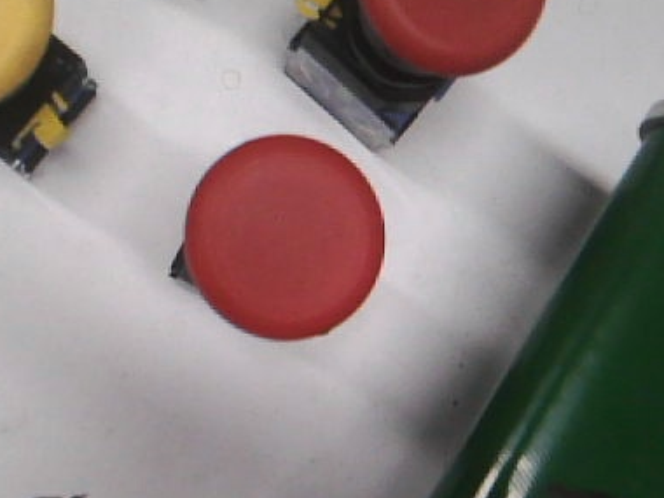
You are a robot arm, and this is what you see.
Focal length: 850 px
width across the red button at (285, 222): 3.8 cm.
